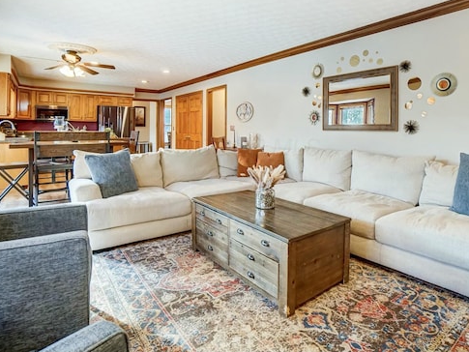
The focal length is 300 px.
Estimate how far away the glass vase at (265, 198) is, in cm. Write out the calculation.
Edge pixels: (264, 188), (264, 209)
True size ≈ 17.9 cm
Size in the image = 209 − 188 = 21 px
Depth = focal length × true size / size in the image = 300 × 17.9 / 21 = 255.7 cm
